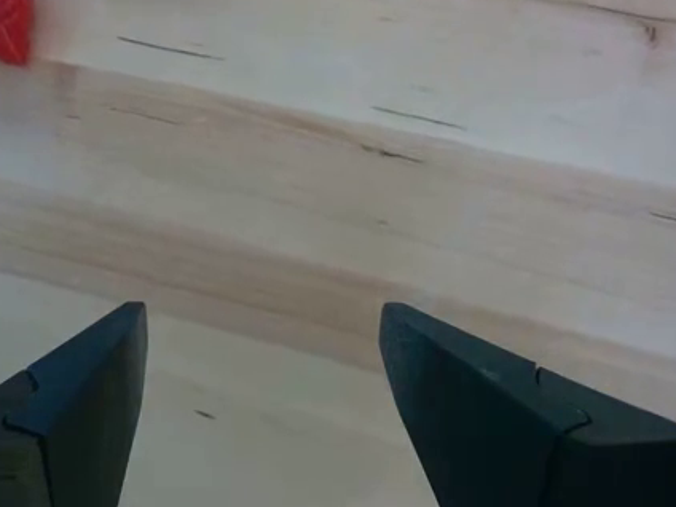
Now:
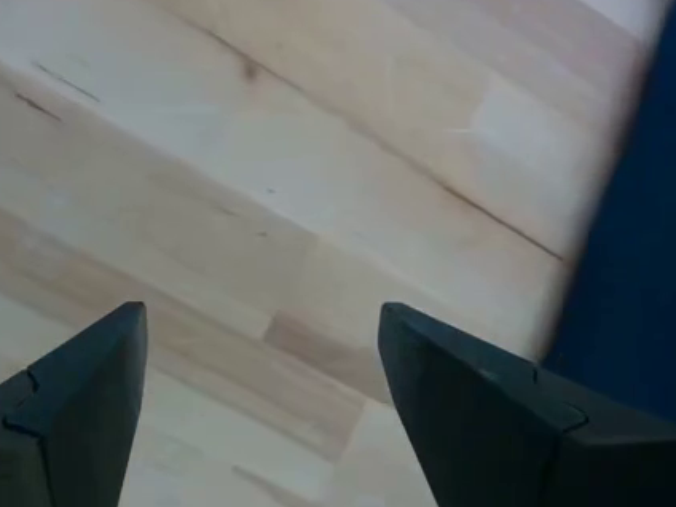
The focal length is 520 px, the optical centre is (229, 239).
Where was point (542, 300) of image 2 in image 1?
out of view
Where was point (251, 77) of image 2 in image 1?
[654, 38]
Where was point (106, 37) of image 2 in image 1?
[449, 53]
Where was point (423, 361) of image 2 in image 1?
on the gripper
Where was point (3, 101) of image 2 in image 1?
[353, 159]
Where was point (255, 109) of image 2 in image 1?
[674, 77]
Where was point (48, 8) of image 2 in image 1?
[375, 44]
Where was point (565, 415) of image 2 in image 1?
on the gripper
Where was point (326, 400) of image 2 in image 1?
out of view
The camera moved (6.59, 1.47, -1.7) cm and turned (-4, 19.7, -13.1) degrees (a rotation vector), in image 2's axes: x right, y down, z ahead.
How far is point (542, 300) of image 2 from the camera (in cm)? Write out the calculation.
Match in image 1: out of view, so can't triangulate
Estimated depth ≈ 20.0 cm
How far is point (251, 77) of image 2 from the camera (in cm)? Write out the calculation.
Match in image 1: (654, 38)
Lens distortion: small
Corrected for the turn = (654, 38) rotated by (4, -19.7, 13.1) degrees = (450, 105)
Parallax in x = 450 - 251 = 199 px
Pixels from centre = 450 - 229 = 221 px
Depth = (focal length · move right - pixels from centre · move ahead) / parallax = (520 · 6.59 - 221 · (-1.7)) / 199 = (3426.8 - (-375.7)) / 199 = 3802.5 / 199 = 19.1 cm
